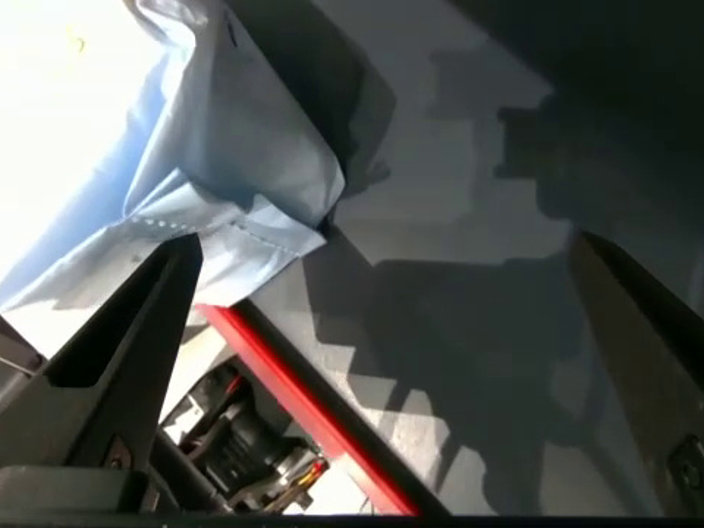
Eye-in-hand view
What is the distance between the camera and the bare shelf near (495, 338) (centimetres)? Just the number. 16.6
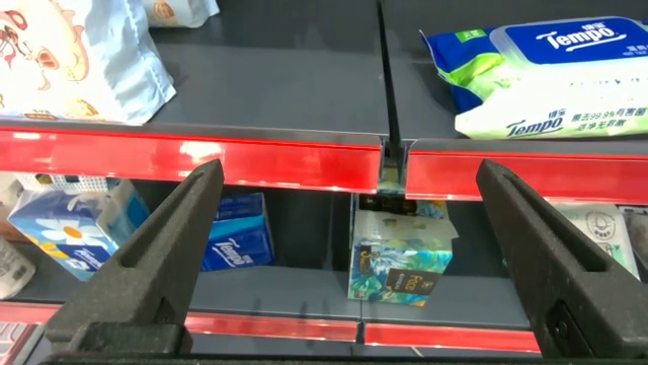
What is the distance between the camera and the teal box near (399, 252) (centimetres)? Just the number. 45.3
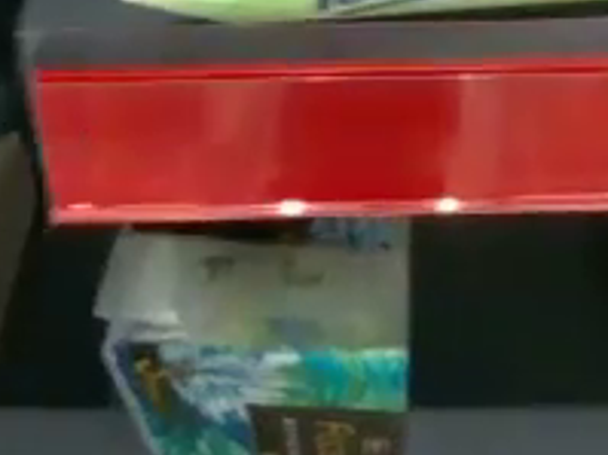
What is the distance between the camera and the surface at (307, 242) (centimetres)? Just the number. 45.8
